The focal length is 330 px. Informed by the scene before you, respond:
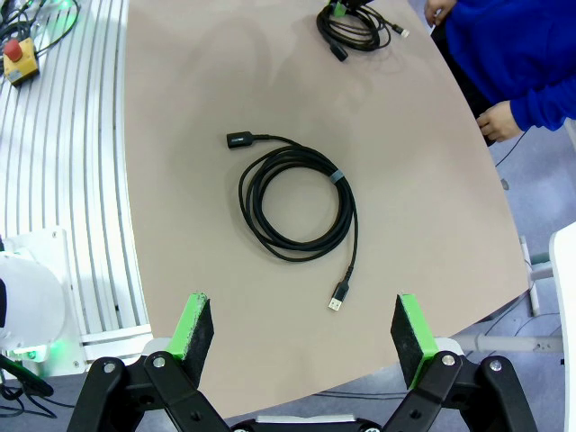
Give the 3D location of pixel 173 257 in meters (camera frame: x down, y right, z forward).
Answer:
(0.040, -0.133, 0.357)

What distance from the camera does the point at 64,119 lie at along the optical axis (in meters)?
0.504

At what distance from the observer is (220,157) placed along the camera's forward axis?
40.1 cm

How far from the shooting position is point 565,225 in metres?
1.837

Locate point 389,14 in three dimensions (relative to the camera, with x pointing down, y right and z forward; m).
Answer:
(-0.435, 0.207, 0.567)

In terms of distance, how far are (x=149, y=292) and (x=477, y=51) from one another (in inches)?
32.24

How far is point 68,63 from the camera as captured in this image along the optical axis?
0.533m

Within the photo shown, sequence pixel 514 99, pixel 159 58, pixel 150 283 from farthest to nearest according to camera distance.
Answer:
pixel 514 99 > pixel 159 58 > pixel 150 283

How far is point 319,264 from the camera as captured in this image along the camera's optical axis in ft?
1.297

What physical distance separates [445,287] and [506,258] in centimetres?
15.5

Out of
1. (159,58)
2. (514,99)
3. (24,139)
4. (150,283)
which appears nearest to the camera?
(150,283)

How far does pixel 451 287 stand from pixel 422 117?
0.920 feet

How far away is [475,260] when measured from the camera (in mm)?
455

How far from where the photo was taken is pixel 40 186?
465 millimetres

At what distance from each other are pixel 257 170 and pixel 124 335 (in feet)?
1.075

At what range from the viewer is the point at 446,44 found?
726 mm

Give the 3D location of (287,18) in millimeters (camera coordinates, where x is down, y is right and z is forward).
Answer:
(-356, -5, 494)

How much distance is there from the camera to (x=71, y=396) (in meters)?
0.907

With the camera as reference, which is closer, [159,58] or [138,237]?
[138,237]

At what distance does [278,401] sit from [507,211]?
1.609 ft

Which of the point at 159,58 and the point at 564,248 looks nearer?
the point at 159,58

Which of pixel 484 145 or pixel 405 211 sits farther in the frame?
pixel 484 145

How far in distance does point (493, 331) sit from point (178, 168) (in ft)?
5.453
